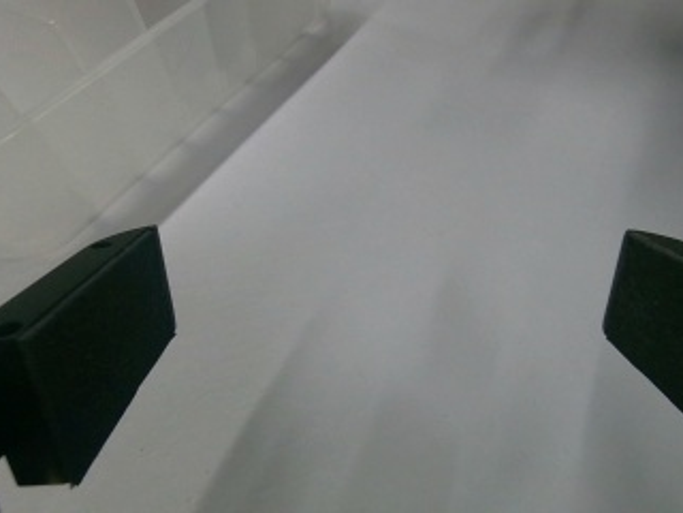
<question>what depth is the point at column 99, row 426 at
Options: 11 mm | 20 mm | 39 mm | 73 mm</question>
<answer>73 mm</answer>
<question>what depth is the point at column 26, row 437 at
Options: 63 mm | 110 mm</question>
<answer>63 mm</answer>
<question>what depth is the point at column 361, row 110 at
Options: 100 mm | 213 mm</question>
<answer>213 mm</answer>
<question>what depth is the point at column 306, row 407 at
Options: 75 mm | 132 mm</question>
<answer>132 mm</answer>
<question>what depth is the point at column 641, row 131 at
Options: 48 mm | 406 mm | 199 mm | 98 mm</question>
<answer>199 mm</answer>
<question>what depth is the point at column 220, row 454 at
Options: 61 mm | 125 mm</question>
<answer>125 mm</answer>
